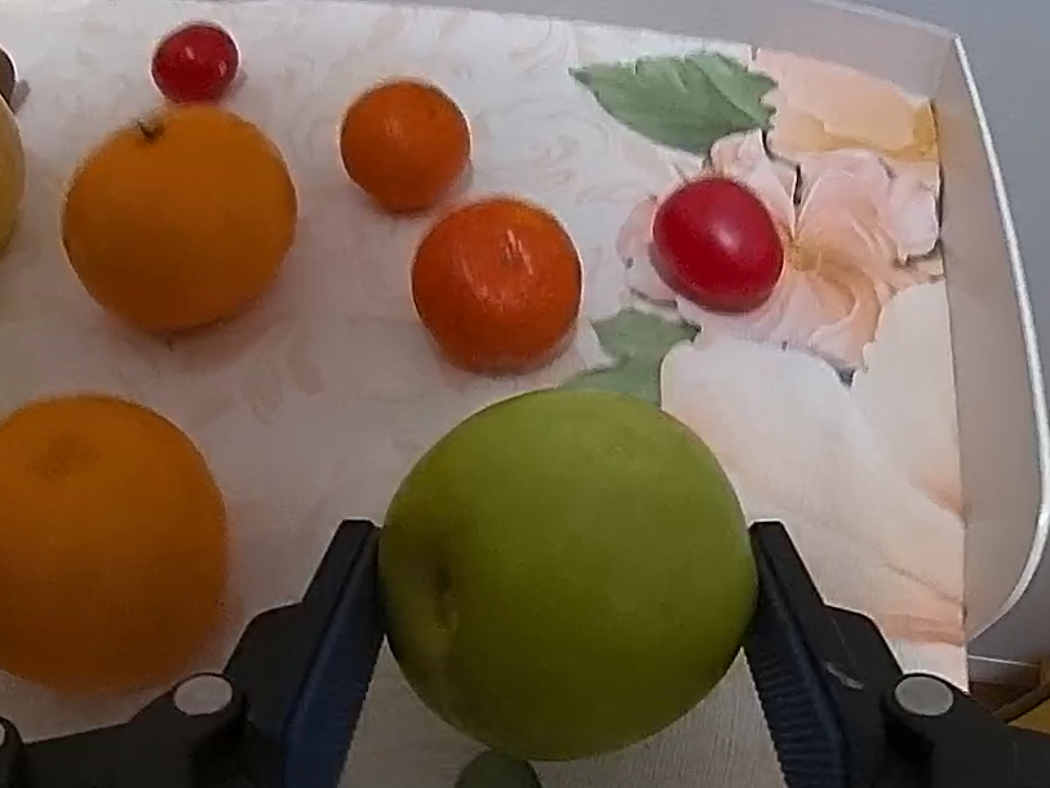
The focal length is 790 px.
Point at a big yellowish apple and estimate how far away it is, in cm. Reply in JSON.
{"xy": [565, 553], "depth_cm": 9.3}
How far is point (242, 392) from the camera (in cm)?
17.5
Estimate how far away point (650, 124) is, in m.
0.25
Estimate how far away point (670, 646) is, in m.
0.10
